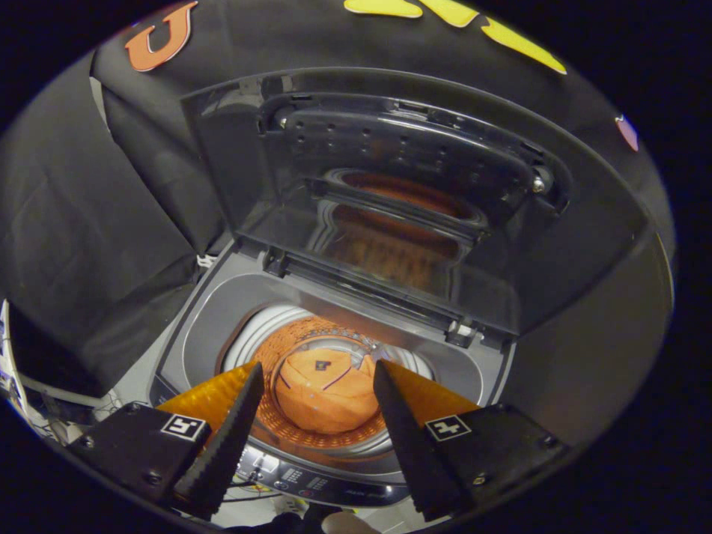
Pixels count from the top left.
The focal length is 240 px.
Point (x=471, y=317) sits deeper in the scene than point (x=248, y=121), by 91 mm.
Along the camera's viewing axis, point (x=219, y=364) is 230 mm out.
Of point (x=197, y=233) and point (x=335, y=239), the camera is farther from point (x=197, y=233).
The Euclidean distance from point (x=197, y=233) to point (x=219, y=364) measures 748 mm.
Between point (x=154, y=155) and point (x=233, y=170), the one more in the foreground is point (x=233, y=170).
